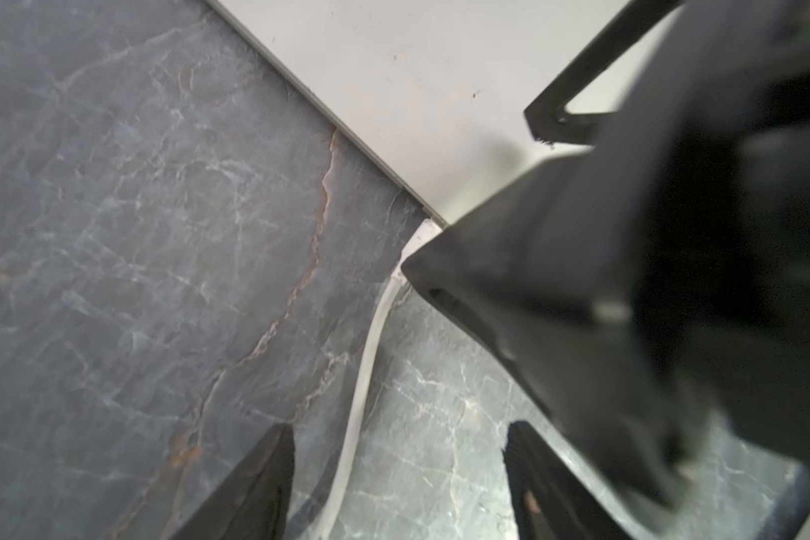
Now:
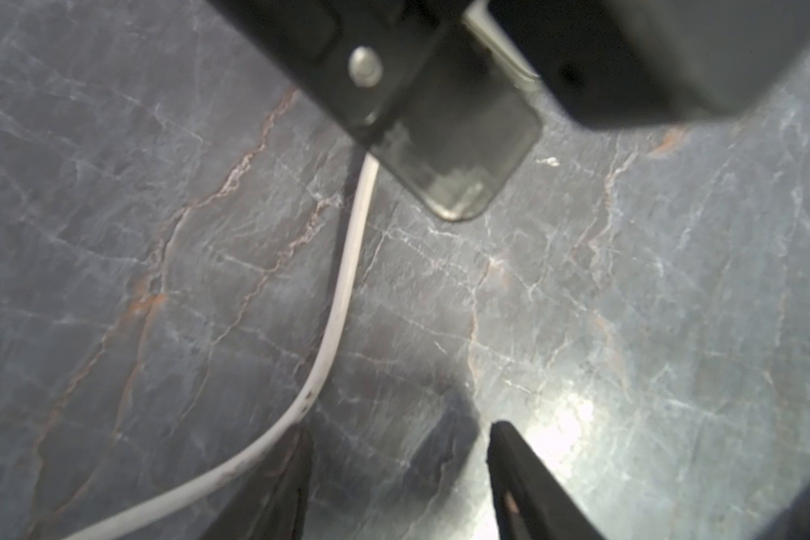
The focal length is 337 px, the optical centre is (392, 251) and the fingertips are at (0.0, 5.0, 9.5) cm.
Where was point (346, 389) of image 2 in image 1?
[351, 525]
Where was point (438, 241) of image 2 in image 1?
[424, 389]
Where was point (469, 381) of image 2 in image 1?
[451, 511]
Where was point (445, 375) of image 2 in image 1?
[432, 506]
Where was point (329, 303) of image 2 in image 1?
[339, 448]
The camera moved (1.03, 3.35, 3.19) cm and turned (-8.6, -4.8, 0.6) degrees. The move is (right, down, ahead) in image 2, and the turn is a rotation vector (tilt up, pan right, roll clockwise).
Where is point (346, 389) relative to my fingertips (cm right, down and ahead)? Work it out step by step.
In image 1: (351, 525)
Lens distortion: small, but non-square pixels can throw off triangulation
Depth by eye ≈ 10.0 cm
Right of the camera ≈ -1.3 cm
Down from the camera ≈ 3.8 cm
Offset = (right, down, depth) - fingertips = (-1.3, 3.8, 10.0) - (0.0, 5.0, 9.5) = (-1.3, -1.2, 0.5) cm
Would the fingertips close on that exact spot? maybe
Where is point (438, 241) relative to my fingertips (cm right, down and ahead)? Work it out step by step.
In image 1: (424, 389)
Lens distortion: small, but non-square pixels can throw off triangulation
Depth by eye ≈ 10.6 cm
Right of the camera = (x - centre x) * depth / focal length = (438 - 392) * 10.6 / 337 = 1.4 cm
Down from the camera = (y - centre y) * depth / focal length = (241 - 251) * 10.6 / 337 = -0.3 cm
Offset = (right, down, depth) - fingertips = (1.4, -0.3, 10.6) - (0.0, 5.0, 9.5) = (1.4, -5.3, 1.1) cm
Would the fingertips close on that exact spot? no
